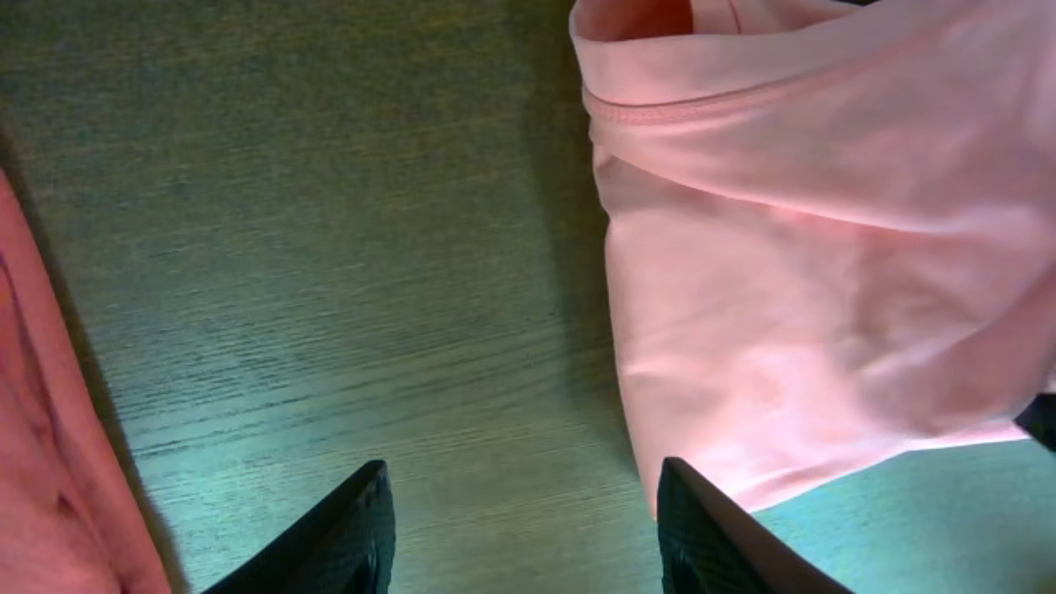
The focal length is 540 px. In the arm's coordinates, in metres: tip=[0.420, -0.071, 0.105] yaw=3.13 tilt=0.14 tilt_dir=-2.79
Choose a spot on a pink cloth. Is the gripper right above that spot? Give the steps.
Pink cloth: at (822, 132)
Spot straight below the gripper: (489, 268)
Error right in the image ~ 0.106 m
Error up in the image ~ 0.050 m
Image right, in the arm's axes = (cos(yaw), sin(yaw)) = (cos(3.13), sin(3.13)) = (-1.000, 0.012)
Image up, in the arm's axes = (-sin(yaw), cos(yaw)) = (-0.012, -1.000)
Move = error right * image right + error up * image up = 0.106 * (-1.000, 0.012) + 0.050 * (-0.012, -1.000) = (-0.107, -0.049) m
Target = tip + move = (0.420, -0.071) + (-0.107, -0.049) = (0.313, -0.120) m
Distance to move = sqrt((-0.107)**2 + (-0.049)**2) = 0.118 m
Lined up (within 0.02 m)? 0.118 >= 0.02, so no
